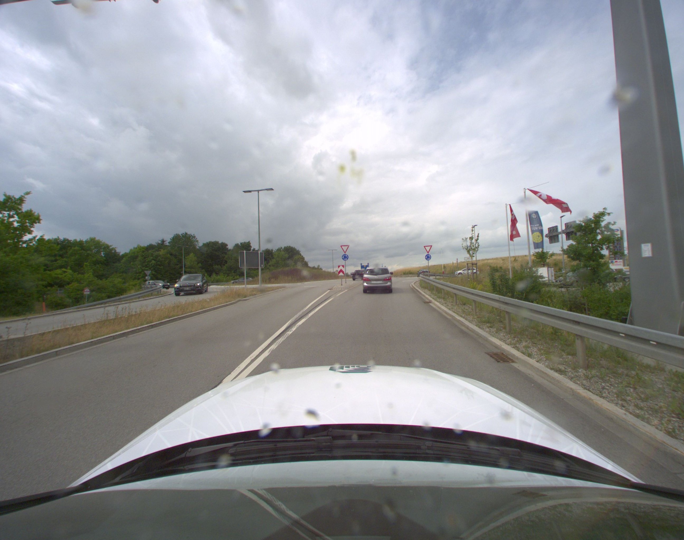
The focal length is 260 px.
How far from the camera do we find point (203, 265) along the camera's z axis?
75337 mm

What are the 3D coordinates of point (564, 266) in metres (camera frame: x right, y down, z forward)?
(13.02, -0.12, 15.29)

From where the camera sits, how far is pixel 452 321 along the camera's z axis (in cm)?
726

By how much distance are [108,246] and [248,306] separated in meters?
82.7

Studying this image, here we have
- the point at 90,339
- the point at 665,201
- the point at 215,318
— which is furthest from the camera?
the point at 215,318

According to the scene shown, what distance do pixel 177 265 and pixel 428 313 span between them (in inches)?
3011

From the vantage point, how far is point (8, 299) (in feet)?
63.3

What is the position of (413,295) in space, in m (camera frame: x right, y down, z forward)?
(3.64, 1.44, 13.90)

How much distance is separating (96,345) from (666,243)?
1025 centimetres

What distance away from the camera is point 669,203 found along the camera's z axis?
3.83m

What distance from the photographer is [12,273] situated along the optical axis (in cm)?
1909

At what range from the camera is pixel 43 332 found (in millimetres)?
7056

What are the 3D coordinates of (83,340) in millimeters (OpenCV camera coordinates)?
(-5618, 1506, 5456)

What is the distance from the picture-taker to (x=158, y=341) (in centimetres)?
562

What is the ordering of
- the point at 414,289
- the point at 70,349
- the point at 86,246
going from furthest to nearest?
1. the point at 86,246
2. the point at 414,289
3. the point at 70,349

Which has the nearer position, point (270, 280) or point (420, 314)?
point (420, 314)

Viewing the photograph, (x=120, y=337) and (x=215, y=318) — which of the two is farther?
(x=215, y=318)

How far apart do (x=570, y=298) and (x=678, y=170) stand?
12.4m

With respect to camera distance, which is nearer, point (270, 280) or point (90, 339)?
point (90, 339)

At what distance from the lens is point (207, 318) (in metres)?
8.23

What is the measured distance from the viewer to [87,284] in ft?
102

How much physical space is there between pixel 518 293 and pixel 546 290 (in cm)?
153

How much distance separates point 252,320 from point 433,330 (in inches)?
207
